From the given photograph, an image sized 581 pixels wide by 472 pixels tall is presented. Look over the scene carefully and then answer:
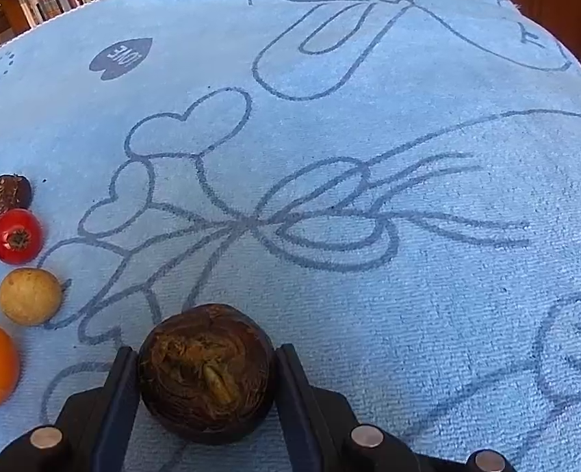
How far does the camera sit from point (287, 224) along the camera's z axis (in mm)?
173

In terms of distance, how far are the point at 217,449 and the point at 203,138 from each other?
16.0 centimetres

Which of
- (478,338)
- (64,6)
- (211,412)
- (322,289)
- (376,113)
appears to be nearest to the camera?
(211,412)

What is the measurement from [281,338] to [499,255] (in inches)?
3.51

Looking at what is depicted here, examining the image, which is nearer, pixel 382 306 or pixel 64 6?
pixel 382 306

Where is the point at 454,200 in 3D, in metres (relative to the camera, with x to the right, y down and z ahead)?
(0.071, -0.015, 0.170)

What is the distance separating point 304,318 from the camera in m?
0.143

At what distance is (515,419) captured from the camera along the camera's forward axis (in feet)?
0.354

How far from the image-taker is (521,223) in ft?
0.515

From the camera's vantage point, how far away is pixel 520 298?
0.135m

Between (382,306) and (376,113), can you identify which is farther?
(376,113)

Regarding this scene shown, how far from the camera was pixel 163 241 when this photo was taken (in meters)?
0.175

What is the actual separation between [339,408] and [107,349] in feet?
0.309

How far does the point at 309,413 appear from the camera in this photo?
89mm

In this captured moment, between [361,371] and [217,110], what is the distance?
17.1 centimetres

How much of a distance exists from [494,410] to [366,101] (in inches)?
6.69

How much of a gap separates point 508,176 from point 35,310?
21.2cm

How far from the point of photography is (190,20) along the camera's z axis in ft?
1.189

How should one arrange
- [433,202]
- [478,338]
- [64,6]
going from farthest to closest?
[64,6] > [433,202] > [478,338]

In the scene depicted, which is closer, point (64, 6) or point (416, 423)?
point (416, 423)

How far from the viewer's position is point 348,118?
21.5 centimetres

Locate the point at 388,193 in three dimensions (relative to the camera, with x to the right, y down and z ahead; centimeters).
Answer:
(4.2, -1.8, 17.7)

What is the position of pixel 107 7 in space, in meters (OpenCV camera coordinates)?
(-0.201, -0.272, 0.407)
